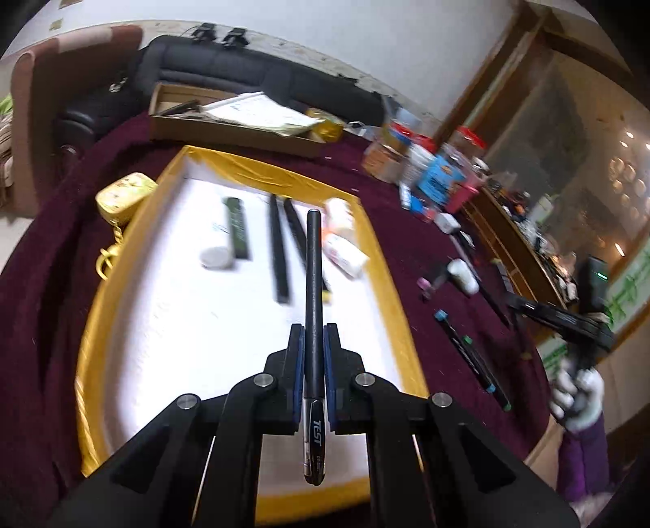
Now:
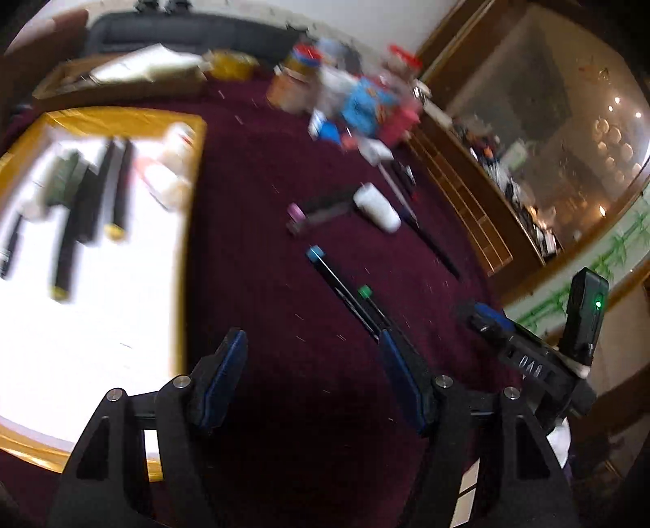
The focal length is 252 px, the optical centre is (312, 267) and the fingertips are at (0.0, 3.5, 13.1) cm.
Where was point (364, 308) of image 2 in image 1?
[469, 351]
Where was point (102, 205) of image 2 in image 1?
[297, 266]
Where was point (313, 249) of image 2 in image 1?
[439, 311]
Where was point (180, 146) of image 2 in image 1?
[350, 222]
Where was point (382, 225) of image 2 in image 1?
[466, 289]
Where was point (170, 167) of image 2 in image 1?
[350, 242]
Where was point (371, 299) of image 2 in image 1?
[472, 346]
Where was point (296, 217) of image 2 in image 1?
[425, 286]
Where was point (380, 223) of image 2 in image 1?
[465, 287]
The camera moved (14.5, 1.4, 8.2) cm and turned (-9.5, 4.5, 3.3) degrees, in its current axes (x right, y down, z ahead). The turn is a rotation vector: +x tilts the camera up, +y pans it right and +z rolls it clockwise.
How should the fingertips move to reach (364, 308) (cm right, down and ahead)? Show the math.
Same point in image 1: (469, 351)
Lens distortion: too large to triangulate
Estimated depth ~ 23.0 cm
Right of the camera ~ 4.9 cm
Down from the camera ~ 3.9 cm
Offset = (right, down, depth) - fingertips = (4.9, 3.9, 23.0) - (0.0, 3.5, 13.1) = (4.9, 0.4, 9.9) cm
Is that point where the fingertips would close? no
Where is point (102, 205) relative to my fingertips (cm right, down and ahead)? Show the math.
Same point in image 1: (297, 266)
Lens distortion: too large to triangulate
Estimated depth ~ 15.5 cm
Right of the camera ~ -18.1 cm
Down from the camera ~ -5.4 cm
Offset = (right, down, depth) - fingertips = (-18.1, -5.4, 15.5) - (0.0, 3.5, 13.1) = (-18.1, -8.9, 2.4) cm
Is that point where the fingertips would close? no
